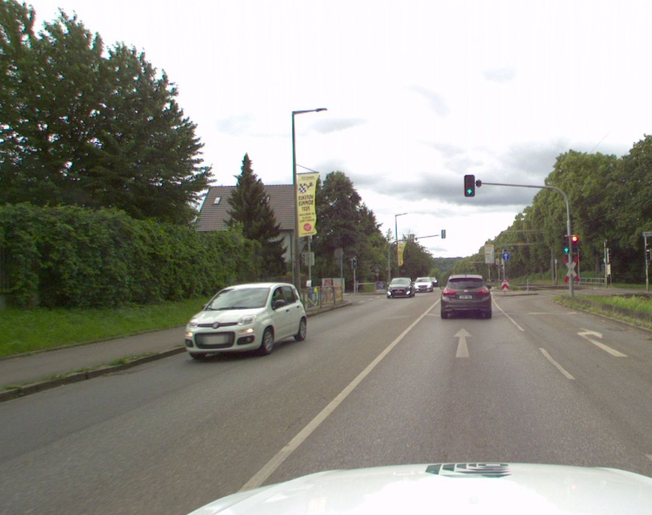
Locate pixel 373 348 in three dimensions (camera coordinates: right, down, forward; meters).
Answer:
(1.07, 1.88, 10.61)

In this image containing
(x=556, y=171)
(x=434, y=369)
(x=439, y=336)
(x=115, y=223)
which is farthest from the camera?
(x=556, y=171)

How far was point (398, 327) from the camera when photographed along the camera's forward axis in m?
14.6

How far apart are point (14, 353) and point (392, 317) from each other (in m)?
10.7

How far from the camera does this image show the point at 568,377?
21.1 ft

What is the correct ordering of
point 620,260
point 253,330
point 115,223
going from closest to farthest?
point 253,330 → point 115,223 → point 620,260

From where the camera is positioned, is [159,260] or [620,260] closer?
[159,260]

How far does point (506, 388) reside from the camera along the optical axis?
6.29 metres

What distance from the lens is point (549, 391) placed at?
5.93 metres

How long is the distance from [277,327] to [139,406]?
15.4ft

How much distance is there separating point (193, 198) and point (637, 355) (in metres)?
18.9

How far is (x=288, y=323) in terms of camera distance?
40.9 feet

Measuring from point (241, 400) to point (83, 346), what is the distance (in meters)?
8.22

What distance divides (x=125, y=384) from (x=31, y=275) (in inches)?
313

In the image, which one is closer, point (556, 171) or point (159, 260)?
point (159, 260)

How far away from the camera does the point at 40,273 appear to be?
16352 millimetres

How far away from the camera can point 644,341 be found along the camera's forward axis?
953 centimetres

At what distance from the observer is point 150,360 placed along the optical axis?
11918mm

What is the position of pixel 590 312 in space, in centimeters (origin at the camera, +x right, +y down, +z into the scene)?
(933, 191, 1615)

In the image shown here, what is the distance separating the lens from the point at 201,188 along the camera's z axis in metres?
23.4

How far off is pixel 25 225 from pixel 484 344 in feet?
40.2

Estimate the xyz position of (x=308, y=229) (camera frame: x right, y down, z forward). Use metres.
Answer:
(-0.62, -1.57, 30.22)

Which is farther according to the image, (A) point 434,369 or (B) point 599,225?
(B) point 599,225
